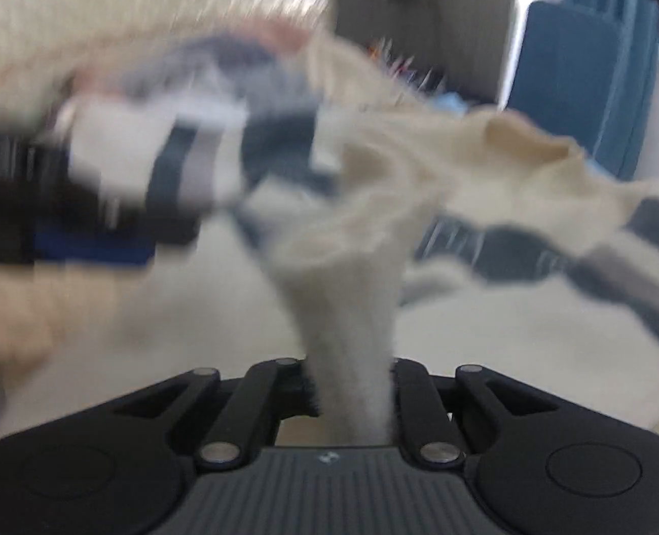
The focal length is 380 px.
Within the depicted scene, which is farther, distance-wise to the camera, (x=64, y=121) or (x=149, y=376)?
(x=64, y=121)

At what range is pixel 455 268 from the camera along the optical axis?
0.938ft

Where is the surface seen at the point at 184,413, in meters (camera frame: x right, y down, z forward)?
(-0.029, 0.030, 0.068)

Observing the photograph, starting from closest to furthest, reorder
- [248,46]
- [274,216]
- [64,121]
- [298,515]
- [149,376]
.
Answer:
[298,515], [149,376], [274,216], [64,121], [248,46]

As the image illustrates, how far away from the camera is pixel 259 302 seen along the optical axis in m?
0.221

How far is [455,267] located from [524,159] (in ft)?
0.753

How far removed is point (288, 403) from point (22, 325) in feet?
0.821

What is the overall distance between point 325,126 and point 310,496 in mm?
439

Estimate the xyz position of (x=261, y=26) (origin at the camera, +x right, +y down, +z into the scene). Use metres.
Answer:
(-0.148, -0.517, 0.677)

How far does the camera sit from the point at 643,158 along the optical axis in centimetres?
140.8

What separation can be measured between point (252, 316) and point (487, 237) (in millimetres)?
227

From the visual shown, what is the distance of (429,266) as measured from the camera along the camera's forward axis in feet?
0.940

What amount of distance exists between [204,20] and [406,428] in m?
0.944

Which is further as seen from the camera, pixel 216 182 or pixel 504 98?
pixel 504 98

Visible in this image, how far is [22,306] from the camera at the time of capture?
0.222 meters

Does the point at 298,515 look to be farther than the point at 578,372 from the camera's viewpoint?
No

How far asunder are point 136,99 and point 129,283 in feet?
1.056

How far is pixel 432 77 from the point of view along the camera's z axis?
3.818ft

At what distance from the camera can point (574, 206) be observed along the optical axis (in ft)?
1.204

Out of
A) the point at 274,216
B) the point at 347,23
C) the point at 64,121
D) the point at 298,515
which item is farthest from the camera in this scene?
the point at 347,23

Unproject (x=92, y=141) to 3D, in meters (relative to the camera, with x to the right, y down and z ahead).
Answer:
(-0.269, -0.141, 0.347)

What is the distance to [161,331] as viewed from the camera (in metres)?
0.198

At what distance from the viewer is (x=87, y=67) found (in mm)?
574
